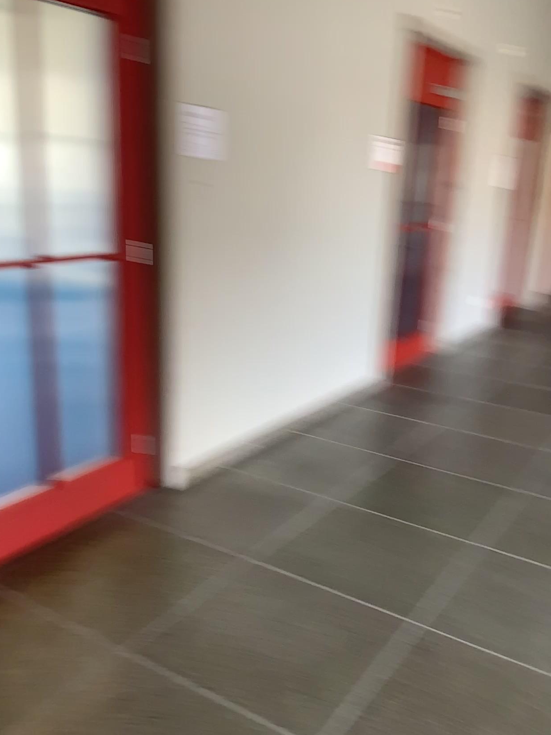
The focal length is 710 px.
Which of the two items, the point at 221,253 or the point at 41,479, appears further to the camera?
the point at 221,253

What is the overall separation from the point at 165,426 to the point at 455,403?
2.35m

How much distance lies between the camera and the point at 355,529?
303cm

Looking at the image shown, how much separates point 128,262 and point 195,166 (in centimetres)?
57

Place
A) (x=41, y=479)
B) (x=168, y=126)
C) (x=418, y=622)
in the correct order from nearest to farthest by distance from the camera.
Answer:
1. (x=418, y=622)
2. (x=41, y=479)
3. (x=168, y=126)

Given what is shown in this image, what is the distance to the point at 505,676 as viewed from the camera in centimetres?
215

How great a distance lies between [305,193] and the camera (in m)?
4.10

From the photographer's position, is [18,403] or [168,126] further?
[168,126]

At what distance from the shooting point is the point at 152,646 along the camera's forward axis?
7.26 feet

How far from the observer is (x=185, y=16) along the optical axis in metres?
2.99

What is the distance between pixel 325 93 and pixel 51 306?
224 centimetres

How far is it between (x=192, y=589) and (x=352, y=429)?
6.46 feet

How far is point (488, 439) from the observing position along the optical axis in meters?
4.19

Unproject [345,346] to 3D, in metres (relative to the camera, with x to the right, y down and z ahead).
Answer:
(0.49, -0.15, 4.94)

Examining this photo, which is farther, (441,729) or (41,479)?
(41,479)

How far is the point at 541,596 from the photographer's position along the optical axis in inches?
101

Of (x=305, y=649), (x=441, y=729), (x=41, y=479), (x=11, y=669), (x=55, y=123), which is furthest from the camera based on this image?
(x=41, y=479)

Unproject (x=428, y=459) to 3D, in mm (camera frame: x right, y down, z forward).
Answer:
(834, 503, 3859)

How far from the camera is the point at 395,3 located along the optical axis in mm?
4696

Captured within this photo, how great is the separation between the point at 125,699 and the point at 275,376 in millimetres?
2354

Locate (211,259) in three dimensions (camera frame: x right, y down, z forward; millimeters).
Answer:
(-306, -519, 3449)

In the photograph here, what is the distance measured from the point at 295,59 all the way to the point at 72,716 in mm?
3204

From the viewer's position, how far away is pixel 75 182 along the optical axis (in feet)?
8.86
